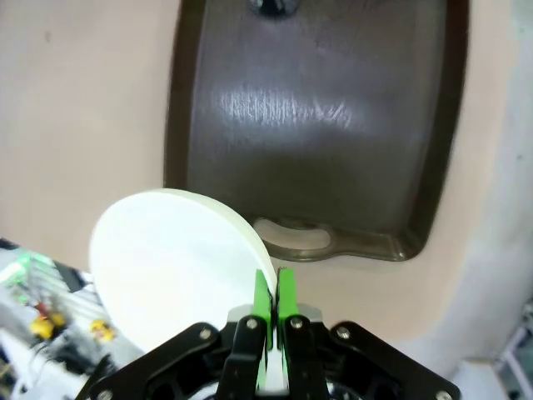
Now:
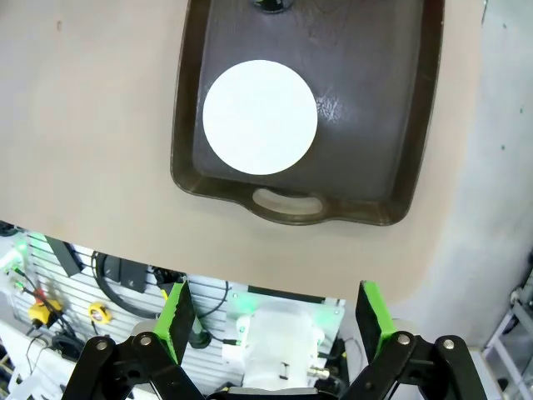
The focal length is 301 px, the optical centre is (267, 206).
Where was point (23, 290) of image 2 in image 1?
[26, 304]
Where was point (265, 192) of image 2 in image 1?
[267, 222]
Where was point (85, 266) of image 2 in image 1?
[87, 283]
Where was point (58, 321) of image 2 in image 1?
[61, 335]
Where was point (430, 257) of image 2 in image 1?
[448, 290]
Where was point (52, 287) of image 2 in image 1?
[55, 301]
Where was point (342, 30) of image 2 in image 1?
[354, 38]
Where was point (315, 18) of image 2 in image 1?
[322, 25]
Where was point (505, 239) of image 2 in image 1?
[520, 251]
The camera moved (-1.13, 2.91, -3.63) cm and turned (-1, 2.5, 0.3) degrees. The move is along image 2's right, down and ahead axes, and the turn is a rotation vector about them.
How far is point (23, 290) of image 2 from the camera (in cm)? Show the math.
Match in image 1: (26, 304)
Lens distortion: too large to triangulate
Depth by eye ≈ 61.7 cm
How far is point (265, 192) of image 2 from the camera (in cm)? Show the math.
Match in image 1: (267, 222)
Lens distortion: small
With the camera's turn undone = (267, 222) rotated by (1, -2.5, -0.3) degrees = (254, 217)
Disparity in y = 217 - 192 = 25 px
Pixels from centre = 217 - 206 = 11 px
Depth = (focal length · move down - pixels from centre · move ahead) / disparity = (301 · 2.91 - 11 · (-3.63)) / 25 = (875.91 - (-39.93)) / 25 = 915.84 / 25 = 36.6 cm
